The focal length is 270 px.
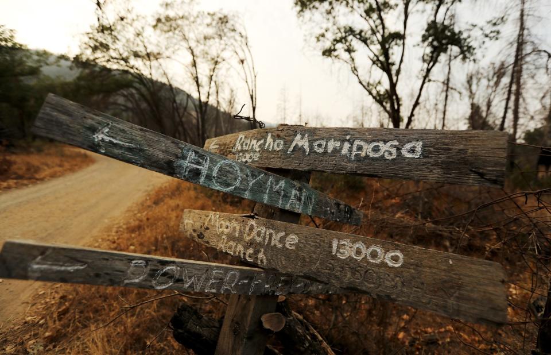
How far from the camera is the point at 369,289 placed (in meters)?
1.27

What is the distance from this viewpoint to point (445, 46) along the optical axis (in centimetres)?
877

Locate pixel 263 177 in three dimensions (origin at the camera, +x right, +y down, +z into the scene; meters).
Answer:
(-0.07, 0.00, 1.63)

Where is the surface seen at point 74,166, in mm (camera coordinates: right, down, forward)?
(-9187, -513, 12586)

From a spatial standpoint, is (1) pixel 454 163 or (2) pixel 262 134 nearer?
(1) pixel 454 163

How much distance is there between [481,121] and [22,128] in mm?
25972

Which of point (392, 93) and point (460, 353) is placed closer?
point (460, 353)

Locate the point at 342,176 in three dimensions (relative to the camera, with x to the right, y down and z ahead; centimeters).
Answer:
(194, -4, 796)

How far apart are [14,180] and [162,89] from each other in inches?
584

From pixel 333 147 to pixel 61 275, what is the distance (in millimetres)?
1425

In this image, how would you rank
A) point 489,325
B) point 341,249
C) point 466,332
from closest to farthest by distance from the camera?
point 489,325
point 341,249
point 466,332

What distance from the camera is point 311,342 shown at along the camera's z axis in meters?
2.59

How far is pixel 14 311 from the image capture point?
3.52 metres

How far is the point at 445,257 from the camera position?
1.12 meters

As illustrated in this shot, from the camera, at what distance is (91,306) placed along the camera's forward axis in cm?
349

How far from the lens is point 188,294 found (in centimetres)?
389

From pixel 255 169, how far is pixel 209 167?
0.29m

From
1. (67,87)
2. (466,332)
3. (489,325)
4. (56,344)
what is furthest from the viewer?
(67,87)

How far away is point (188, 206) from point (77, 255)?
5.56 m

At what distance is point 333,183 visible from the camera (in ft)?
24.6

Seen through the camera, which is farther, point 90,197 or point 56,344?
point 90,197

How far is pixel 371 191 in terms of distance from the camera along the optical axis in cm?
766

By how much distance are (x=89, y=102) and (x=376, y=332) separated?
2901 cm
